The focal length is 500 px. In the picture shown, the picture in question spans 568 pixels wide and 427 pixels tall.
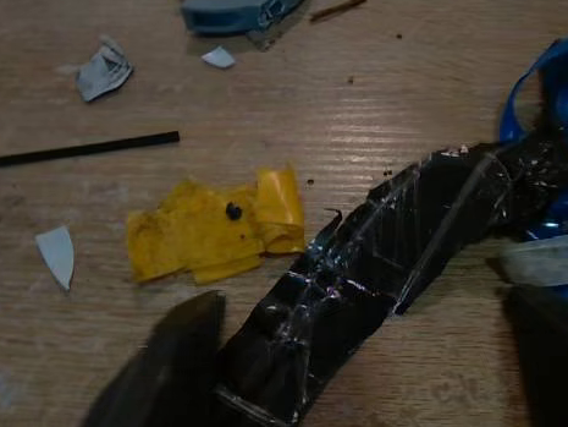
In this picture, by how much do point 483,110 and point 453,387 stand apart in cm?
9.3

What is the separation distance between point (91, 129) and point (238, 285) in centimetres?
8.3

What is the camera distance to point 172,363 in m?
0.078

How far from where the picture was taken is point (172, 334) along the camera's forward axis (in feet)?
0.280

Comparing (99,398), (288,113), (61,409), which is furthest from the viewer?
(288,113)

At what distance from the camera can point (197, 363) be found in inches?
3.40

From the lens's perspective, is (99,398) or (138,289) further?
(138,289)

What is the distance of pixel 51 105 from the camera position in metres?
0.185

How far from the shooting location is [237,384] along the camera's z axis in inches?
4.06

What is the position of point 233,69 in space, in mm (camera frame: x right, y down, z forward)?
(-18, -54, 189)

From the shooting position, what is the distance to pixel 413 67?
0.180m

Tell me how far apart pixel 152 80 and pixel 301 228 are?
0.293 ft

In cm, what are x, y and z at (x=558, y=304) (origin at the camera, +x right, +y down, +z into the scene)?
(5.1, 1.7, 8.7)

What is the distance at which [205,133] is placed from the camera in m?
0.171

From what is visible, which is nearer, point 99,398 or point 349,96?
point 99,398

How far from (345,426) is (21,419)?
79 mm

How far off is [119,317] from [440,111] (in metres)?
0.119

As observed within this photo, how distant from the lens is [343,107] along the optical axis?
0.172 m

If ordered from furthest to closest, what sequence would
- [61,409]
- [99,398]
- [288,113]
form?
1. [288,113]
2. [61,409]
3. [99,398]

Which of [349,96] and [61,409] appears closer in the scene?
[61,409]

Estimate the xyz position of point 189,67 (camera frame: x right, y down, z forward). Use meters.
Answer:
(-0.035, -0.054, 0.191)

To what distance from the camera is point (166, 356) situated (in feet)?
0.258

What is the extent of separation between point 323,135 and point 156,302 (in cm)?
7.5
